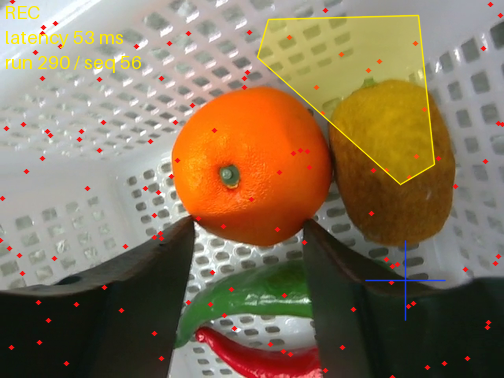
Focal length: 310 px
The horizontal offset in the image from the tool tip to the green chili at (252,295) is 0.2cm right.
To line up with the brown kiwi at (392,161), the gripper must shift right.
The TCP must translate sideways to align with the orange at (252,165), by 0.3cm right.
